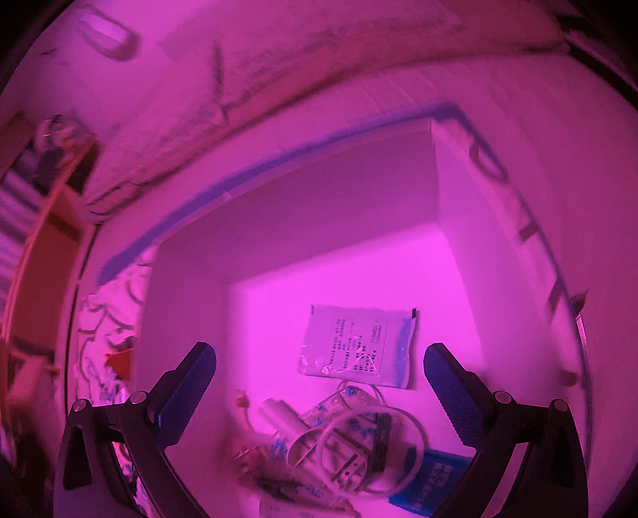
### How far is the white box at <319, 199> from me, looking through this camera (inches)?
6.8in

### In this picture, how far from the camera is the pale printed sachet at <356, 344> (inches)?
7.5in

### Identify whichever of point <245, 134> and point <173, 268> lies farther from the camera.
point <245, 134>

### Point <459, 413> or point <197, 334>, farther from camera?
point <197, 334>

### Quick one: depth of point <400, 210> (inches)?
7.4in

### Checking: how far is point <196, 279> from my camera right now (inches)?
8.6in

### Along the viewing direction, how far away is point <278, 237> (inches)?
8.3in

